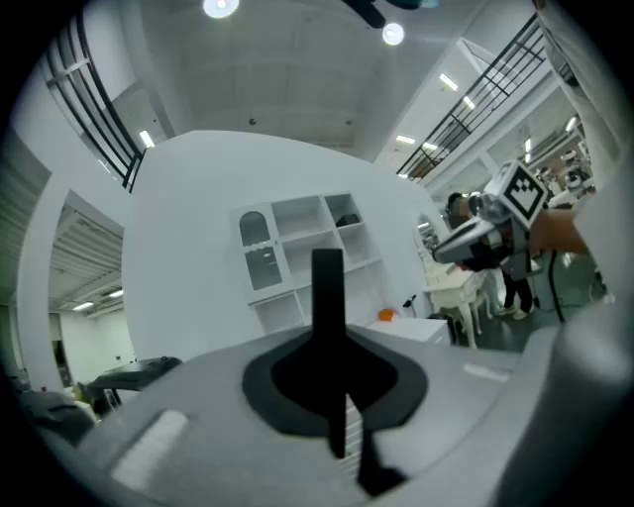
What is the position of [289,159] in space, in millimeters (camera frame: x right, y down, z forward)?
(-348, -1050, 1534)

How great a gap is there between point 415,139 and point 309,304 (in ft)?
22.696

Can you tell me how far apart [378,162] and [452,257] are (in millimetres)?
6109

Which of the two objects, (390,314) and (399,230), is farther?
(399,230)

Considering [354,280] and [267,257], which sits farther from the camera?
[354,280]

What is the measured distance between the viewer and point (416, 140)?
4.437 m

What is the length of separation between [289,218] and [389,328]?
3.920 ft

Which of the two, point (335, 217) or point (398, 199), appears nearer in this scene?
point (335, 217)

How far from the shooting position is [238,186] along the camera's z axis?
4.200ft

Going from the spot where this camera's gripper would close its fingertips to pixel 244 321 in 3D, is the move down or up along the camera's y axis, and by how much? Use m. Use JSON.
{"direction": "down", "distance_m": 0.461}

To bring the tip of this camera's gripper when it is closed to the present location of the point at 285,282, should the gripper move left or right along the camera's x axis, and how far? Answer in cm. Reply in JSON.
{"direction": "left", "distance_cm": 22.0}

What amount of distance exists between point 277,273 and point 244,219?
0.450 meters

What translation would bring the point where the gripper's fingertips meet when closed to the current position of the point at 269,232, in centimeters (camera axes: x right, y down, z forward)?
(-34.5, -18.5, 86.0)

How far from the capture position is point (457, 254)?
0.586 feet

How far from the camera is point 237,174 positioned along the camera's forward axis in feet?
4.322

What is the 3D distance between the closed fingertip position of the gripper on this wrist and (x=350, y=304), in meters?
1.190

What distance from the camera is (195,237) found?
105.4 cm

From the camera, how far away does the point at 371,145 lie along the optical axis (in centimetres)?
449.8

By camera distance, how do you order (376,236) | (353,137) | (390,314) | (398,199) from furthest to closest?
1. (353,137)
2. (398,199)
3. (376,236)
4. (390,314)

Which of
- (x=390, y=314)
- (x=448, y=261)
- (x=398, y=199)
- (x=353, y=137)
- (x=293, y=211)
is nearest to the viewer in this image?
(x=448, y=261)

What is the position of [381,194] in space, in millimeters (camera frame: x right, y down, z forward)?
(756, -704, 1699)

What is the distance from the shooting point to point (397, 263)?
1.434 meters

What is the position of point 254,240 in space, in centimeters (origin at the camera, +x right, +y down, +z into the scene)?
(-43.4, -7.6, 93.3)

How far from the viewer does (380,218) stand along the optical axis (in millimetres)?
1564

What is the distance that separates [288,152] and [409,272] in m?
1.927

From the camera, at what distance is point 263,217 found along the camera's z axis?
3.246 feet

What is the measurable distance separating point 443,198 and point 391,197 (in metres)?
3.961
